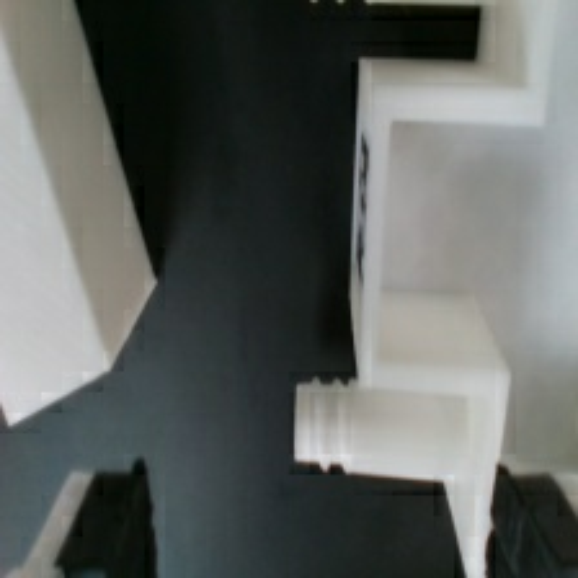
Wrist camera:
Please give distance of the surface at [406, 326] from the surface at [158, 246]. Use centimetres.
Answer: 7.5 cm
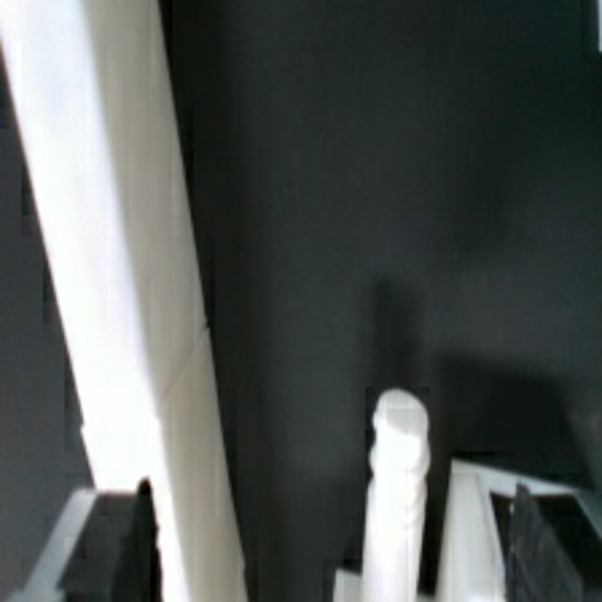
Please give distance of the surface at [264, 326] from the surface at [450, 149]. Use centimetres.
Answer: 5.8 cm
